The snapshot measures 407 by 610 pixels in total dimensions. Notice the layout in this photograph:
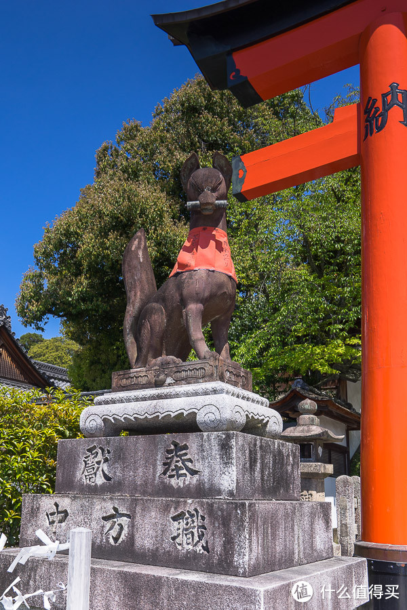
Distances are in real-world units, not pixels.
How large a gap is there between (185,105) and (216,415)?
1460cm

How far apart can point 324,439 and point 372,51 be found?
7.21 m

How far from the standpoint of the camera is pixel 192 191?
3.93 meters

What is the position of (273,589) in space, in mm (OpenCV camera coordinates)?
(344, 1395, 2504)

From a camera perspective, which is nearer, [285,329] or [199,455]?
[199,455]

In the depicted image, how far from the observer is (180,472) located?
3113 mm

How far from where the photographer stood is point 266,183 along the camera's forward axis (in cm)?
488

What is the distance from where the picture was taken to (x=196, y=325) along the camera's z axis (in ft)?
11.9

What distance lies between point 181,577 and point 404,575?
5.31 feet

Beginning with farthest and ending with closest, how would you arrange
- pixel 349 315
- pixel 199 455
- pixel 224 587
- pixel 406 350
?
pixel 349 315
pixel 406 350
pixel 199 455
pixel 224 587

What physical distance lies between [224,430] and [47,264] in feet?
39.6

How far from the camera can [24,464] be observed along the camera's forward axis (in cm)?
471

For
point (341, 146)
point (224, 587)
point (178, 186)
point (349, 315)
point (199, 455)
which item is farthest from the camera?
point (178, 186)

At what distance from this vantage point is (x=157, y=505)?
3055 millimetres

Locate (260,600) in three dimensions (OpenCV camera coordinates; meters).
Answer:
(0.27, 1.40, 2.41)

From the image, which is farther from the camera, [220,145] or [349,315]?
[220,145]

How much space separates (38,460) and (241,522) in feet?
9.11

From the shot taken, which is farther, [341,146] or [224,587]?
[341,146]

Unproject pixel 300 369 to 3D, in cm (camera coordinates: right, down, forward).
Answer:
(225, 148, 1180)

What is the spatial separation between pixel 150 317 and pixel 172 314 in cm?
19

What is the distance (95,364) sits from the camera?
15305mm

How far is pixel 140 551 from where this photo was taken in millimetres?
3061

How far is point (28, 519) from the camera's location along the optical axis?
3654 mm
